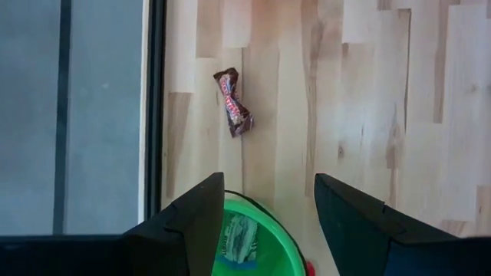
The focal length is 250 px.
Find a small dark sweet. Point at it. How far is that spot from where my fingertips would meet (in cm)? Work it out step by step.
Where the fingertips would meet: at (270, 183), depth ~ 11.0 cm
Small dark sweet: at (239, 116), depth ~ 35.4 cm
Ahead = object depth - fingertip depth = 35.4 - 11.0 = 24.4 cm
Right of the fingertips ~ -2.1 cm
Down from the fingertips ~ -5.3 cm
Distance = sqrt(ahead**2 + right**2 + down**2) = sqrt(24.4**2 + (-2.1)**2 + (-5.3)**2) = 25.1 cm
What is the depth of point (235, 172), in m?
0.381
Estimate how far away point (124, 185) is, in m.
1.352
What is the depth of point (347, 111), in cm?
34.9
